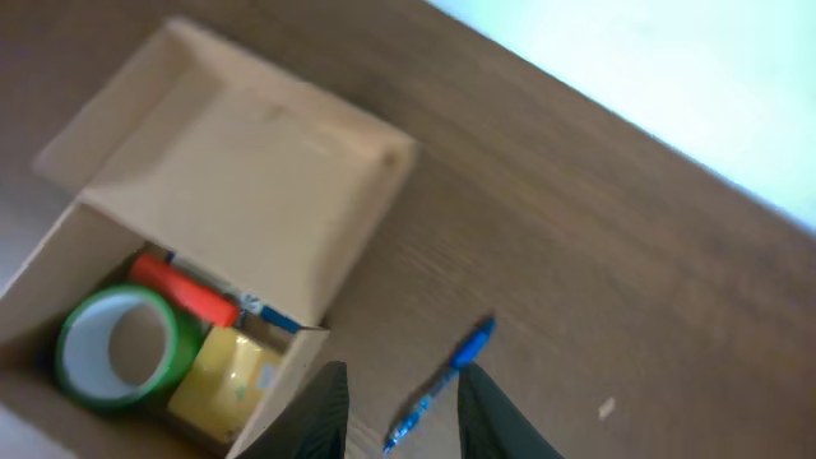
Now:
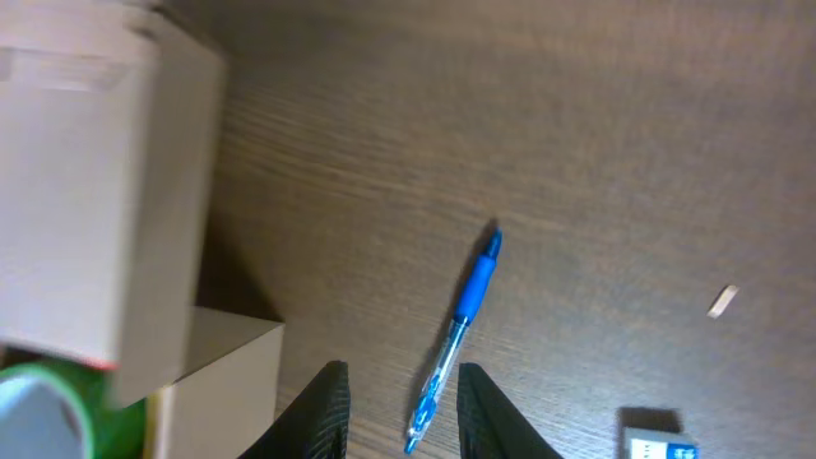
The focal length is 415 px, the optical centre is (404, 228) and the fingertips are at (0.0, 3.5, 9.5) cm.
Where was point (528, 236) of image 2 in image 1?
[508, 331]
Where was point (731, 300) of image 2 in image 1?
[612, 408]
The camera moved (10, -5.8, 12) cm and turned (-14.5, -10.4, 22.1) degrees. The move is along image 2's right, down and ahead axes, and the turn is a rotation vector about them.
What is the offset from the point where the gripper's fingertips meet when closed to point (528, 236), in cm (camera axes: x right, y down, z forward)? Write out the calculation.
Match in image 1: (508, 331)
Lens distortion: small
Corrected for the turn = (508, 331) rotated by (14.5, 10.4, -22.1) degrees = (602, 166)
Parallax in x = 602 − 528 = 74 px
Pixels from centre = 602 − 404 = 198 px
Depth = (focal length × move right − pixels from centre × move ahead) / parallax = (415 × 10 − 198 × 12) / 74 = (4150 − 2376) / 74 = 1774 / 74 = 24.0 cm
Right of the camera = (x − centre x) × depth / focal length = (528 − 404) × 24.0 / 415 = 7.2 cm
Down from the camera = (y − centre y) × depth / focal length = (236 − 228) × 24.0 / 415 = 0.5 cm
From the fingertips = (right, down, depth) − fingertips = (7.2, 0.5, 24.0) − (0.0, 3.5, 9.5) = (7.2, -3.0, 14.5) cm
Between the fingers? no
